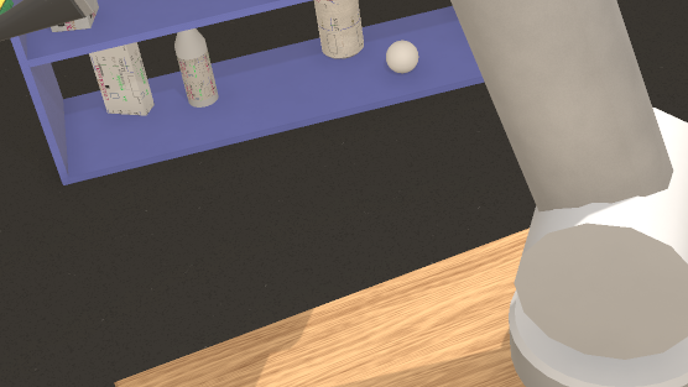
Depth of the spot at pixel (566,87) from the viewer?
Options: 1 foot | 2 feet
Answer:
2 feet
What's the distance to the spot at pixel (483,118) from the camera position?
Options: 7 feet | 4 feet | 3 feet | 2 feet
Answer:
7 feet
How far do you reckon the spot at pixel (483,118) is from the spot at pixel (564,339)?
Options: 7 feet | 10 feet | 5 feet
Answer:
5 feet
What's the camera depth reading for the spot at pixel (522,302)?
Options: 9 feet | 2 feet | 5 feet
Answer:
2 feet
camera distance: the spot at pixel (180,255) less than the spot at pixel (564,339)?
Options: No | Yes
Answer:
No
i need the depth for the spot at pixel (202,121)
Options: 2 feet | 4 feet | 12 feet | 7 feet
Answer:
7 feet
